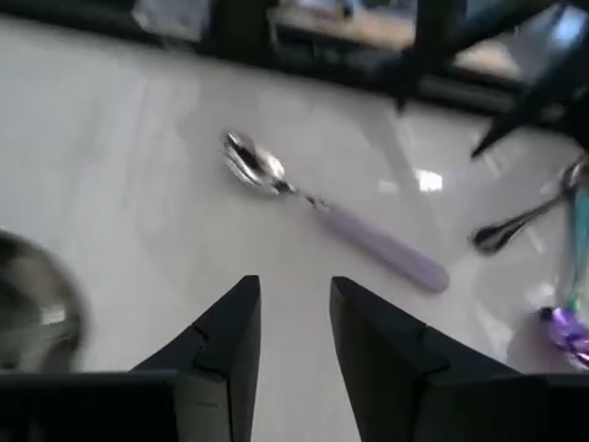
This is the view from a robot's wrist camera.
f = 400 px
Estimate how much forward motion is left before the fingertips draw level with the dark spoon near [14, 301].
That'd be 4.0 cm.

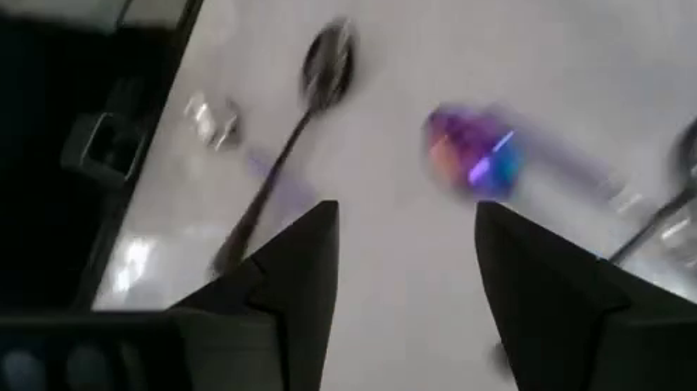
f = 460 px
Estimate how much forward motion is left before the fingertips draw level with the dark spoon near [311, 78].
That'd be 24.0 cm.

